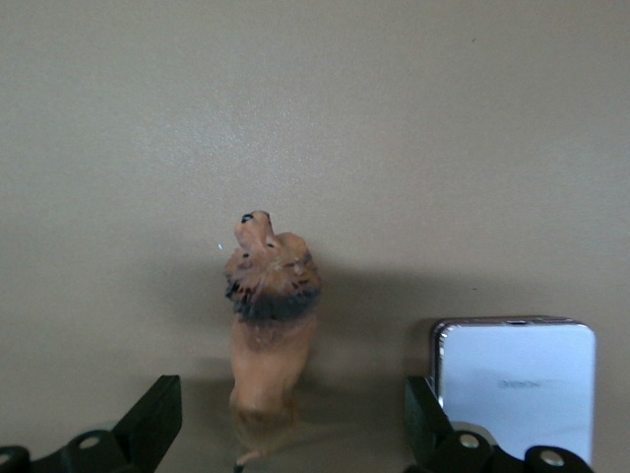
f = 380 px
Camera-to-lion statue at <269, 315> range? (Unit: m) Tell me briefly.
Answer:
Roughly 0.120 metres.
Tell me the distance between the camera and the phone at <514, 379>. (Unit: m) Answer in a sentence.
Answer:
I'd say 0.188 metres.
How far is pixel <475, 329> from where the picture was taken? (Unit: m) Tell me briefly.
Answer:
Close to 0.185 metres.
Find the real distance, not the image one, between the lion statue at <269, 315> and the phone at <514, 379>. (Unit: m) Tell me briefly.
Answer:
Just about 0.139 metres.
